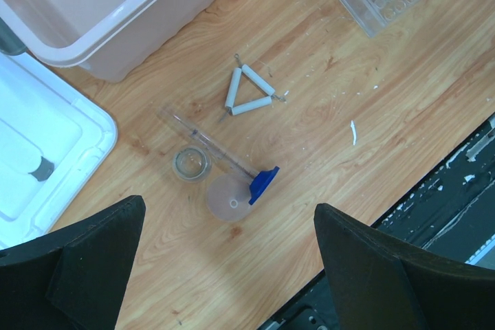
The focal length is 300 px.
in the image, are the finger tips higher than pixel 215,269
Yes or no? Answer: yes
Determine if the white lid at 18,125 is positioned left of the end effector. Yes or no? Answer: yes
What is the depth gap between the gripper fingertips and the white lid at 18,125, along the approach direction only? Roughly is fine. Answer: ~8 in
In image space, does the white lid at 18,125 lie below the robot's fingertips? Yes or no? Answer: no
